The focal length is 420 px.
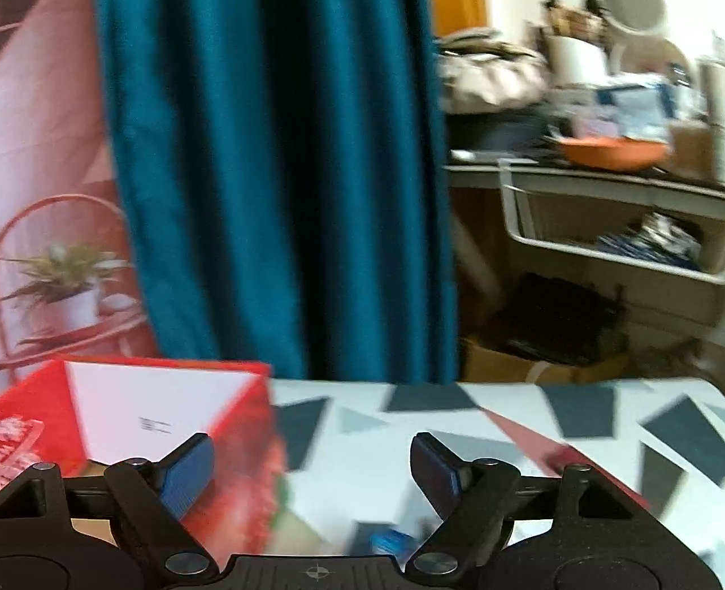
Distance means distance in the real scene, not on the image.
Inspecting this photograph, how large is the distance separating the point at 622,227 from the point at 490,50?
14.23 inches

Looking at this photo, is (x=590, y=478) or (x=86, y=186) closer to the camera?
(x=590, y=478)

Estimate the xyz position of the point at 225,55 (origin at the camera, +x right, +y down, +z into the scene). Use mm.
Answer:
(-145, -278, 411)

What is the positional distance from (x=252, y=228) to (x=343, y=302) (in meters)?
0.150

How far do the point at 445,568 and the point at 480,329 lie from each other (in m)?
0.931

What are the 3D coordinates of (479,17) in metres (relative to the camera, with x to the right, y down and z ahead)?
(0.312, -0.699, 0.871)

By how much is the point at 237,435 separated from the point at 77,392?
0.223 m

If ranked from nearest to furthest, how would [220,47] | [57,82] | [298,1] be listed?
1. [220,47]
2. [298,1]
3. [57,82]

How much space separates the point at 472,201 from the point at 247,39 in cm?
64.8

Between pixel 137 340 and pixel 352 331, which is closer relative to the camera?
pixel 352 331

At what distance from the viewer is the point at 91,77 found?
0.818m

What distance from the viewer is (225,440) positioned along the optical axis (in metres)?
0.226

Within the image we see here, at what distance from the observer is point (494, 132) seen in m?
0.669

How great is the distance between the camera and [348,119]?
18.72 inches

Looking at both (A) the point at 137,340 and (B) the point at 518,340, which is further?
(A) the point at 137,340

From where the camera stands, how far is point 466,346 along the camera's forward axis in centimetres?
89.8

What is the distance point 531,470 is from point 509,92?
0.561m

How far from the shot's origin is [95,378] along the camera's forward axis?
0.328 metres

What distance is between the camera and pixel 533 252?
41.87 inches

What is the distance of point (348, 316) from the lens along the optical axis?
0.551 meters

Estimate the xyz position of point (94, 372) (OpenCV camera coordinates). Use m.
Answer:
(-0.245, 0.067, 0.328)

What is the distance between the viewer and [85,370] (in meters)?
0.330

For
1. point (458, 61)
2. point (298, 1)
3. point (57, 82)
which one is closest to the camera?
point (298, 1)
